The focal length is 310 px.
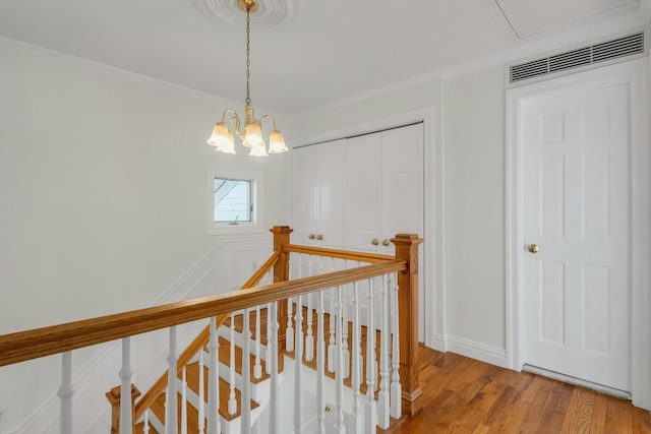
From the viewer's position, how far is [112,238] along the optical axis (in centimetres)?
276

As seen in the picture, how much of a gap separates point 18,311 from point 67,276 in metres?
0.35

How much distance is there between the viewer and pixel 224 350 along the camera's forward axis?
9.55 ft

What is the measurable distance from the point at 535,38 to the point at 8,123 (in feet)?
12.8

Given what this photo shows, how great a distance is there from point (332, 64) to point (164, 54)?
136 cm

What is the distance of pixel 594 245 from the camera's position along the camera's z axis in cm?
218

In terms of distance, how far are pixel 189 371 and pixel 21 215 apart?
1.82 metres

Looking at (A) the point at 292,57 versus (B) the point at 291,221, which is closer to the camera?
(A) the point at 292,57

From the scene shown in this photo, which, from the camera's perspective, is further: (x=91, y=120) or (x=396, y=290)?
(x=91, y=120)

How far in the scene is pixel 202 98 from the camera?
11.0 feet

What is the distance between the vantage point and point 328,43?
2.34 meters

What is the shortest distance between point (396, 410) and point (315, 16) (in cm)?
249

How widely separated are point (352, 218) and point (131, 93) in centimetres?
245

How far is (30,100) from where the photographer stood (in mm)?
2387

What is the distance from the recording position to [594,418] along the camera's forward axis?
187 cm

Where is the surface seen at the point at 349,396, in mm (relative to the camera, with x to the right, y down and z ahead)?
(160, 1204, 2092)

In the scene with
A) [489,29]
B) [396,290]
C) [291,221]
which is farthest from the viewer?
[291,221]

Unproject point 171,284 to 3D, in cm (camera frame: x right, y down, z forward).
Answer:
(-153, 67, 311)

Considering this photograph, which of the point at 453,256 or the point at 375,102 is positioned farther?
the point at 375,102

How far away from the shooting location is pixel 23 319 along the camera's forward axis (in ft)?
7.66

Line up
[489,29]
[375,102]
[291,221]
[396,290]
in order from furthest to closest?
[291,221] → [375,102] → [489,29] → [396,290]

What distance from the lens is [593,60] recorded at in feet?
6.93

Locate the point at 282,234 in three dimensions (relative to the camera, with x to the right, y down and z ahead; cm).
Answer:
(-37, 15, 265)
